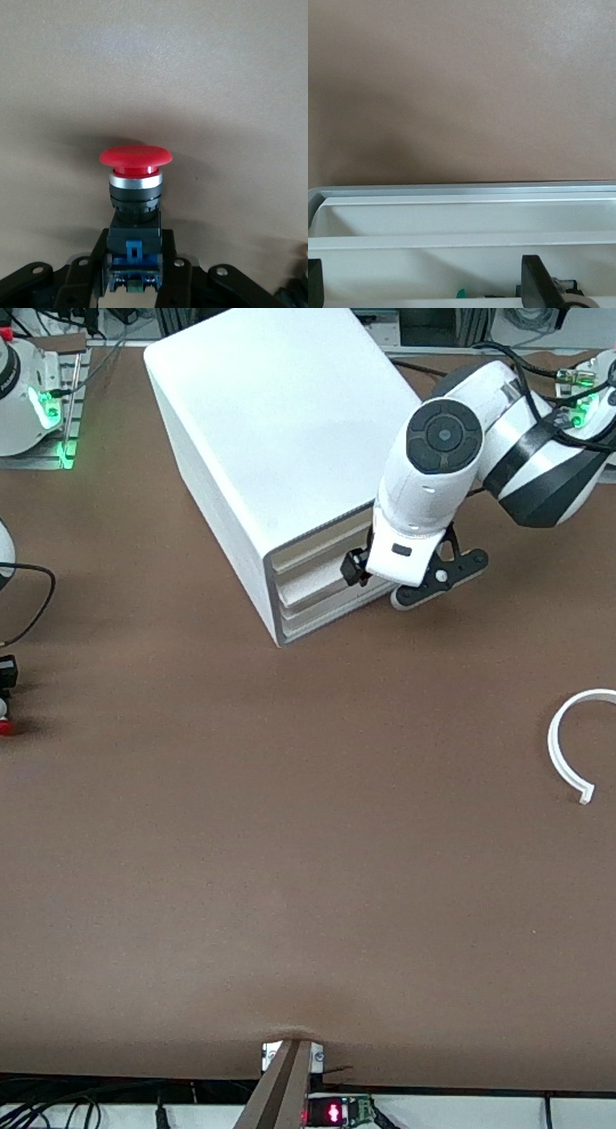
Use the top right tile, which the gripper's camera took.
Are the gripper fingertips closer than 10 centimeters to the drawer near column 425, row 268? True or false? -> true
